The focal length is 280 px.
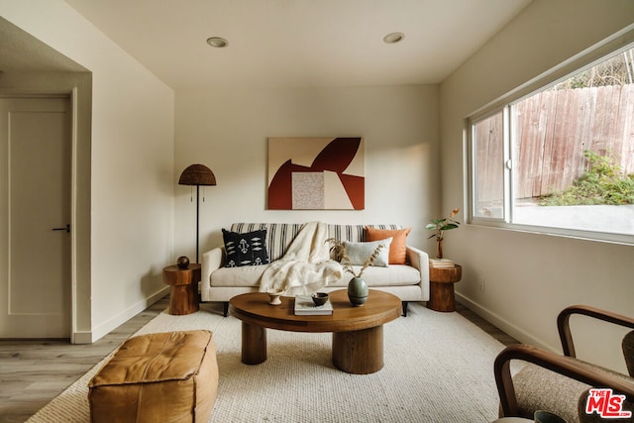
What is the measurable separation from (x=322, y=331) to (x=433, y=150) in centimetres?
291

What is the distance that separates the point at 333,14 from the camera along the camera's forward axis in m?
2.25

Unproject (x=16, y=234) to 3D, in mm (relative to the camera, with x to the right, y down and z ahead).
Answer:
(-2549, 193, 2389)

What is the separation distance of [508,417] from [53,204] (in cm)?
334

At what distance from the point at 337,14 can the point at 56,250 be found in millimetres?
3054

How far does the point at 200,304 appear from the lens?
10.5ft

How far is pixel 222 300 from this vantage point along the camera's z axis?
278cm

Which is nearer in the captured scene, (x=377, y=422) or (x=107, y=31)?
(x=377, y=422)

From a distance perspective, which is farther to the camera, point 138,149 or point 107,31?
point 138,149

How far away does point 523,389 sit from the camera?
1.06 meters

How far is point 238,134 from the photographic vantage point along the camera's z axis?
12.1 feet

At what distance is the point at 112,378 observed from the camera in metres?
1.23

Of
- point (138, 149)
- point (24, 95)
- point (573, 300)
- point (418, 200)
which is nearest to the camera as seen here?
point (573, 300)

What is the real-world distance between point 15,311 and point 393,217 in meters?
3.84

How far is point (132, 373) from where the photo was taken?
125cm

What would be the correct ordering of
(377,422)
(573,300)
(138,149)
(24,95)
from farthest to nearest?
(138,149) > (24,95) > (573,300) > (377,422)

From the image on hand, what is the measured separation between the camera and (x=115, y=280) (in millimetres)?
2627

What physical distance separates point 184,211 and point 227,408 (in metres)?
2.71

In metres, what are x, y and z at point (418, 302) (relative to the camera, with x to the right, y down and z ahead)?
(1.17, 1.05, 3.25)

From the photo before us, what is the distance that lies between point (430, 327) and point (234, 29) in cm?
316

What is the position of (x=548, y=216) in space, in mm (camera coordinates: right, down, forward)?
(1781, 38, 2170)

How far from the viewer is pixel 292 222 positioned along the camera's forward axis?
3.68 meters

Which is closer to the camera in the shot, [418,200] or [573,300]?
[573,300]
